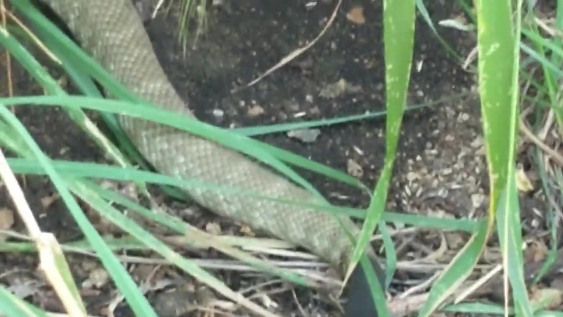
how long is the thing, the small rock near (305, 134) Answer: My estimate is 21 mm.
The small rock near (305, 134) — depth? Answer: Maybe 798 mm.
